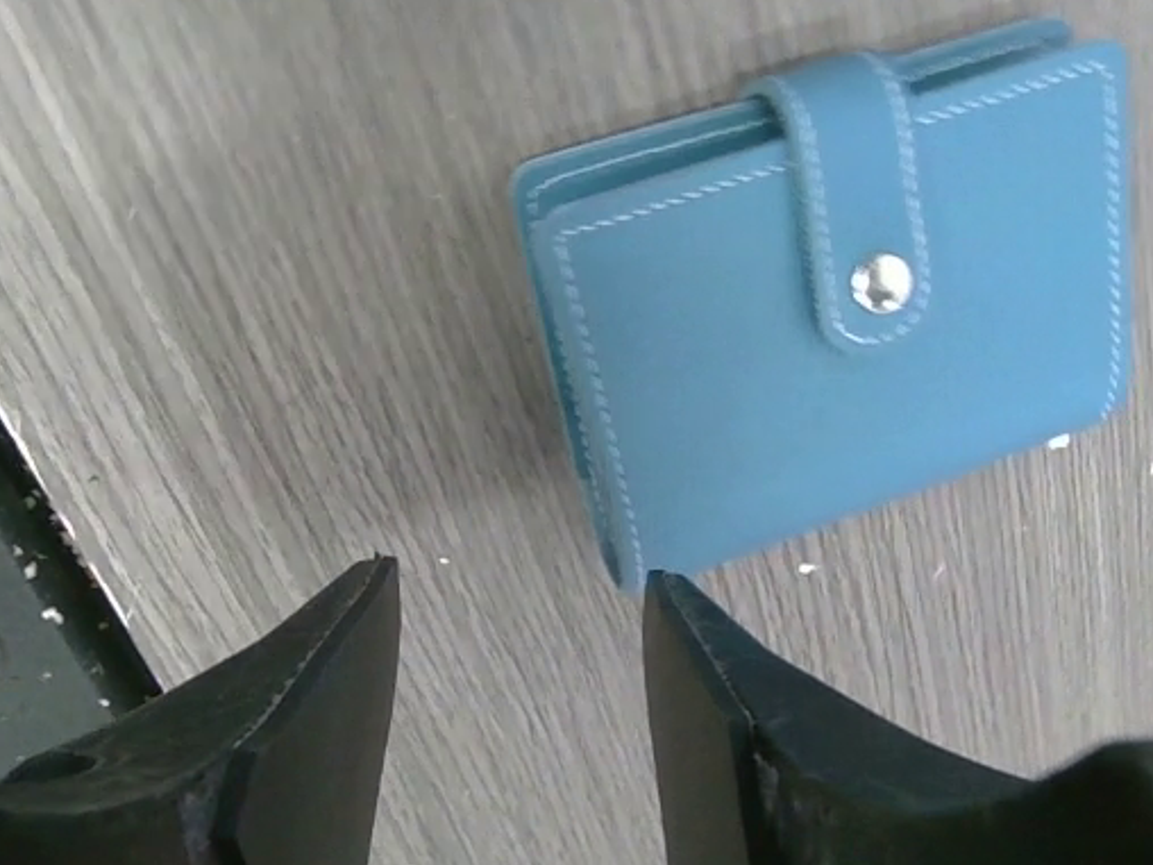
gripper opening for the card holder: 0.106 meters
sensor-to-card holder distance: 0.156 meters
